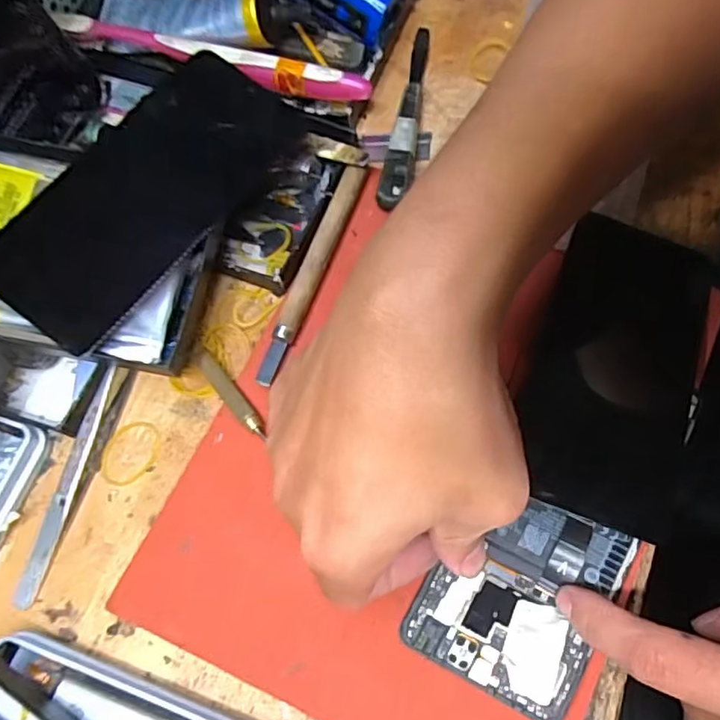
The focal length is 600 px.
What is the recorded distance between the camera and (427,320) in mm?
166

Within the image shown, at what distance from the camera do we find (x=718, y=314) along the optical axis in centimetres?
27.9

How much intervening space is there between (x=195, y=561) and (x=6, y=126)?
23.8 centimetres

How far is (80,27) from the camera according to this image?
368 millimetres

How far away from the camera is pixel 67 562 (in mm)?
280

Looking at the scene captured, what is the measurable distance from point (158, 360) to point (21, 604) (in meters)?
0.12

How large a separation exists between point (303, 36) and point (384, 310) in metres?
0.26

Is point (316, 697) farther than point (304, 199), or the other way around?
point (304, 199)

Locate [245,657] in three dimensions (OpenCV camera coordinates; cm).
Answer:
(-4.8, 12.5, 24.6)

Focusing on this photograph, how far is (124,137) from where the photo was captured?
1.020ft

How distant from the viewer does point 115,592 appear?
0.27m

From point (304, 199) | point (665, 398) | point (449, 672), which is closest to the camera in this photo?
point (449, 672)

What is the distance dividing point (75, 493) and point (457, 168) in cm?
23.0

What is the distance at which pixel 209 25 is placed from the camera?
1.172 ft

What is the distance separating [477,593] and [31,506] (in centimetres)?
21.0

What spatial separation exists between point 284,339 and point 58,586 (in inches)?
5.95

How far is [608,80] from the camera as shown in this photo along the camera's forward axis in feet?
0.58

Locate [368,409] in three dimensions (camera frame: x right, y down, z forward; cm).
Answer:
(0.3, 1.5, 17.5)

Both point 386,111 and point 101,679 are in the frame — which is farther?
point 386,111

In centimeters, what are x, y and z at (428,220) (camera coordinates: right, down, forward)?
(2.0, -3.8, 17.1)

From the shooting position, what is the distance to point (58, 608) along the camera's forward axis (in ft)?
0.89

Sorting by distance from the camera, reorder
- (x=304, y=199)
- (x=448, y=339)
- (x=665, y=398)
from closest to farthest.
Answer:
(x=448, y=339)
(x=304, y=199)
(x=665, y=398)

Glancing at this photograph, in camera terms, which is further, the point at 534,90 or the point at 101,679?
the point at 101,679
